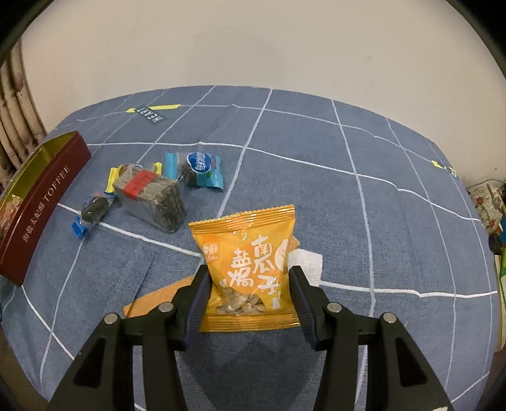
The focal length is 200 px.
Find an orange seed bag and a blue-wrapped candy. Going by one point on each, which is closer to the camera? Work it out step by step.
Orange seed bag: at (247, 262), depth: about 11.0 cm
Blue-wrapped candy: at (196, 169), depth: about 15.9 cm
Compare the depths: 11.0 < 15.9
Closer: orange seed bag
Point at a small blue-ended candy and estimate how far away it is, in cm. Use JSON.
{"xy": [93, 210], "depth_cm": 13.8}
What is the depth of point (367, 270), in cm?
12.6
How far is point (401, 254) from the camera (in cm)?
13.1
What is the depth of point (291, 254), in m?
0.136
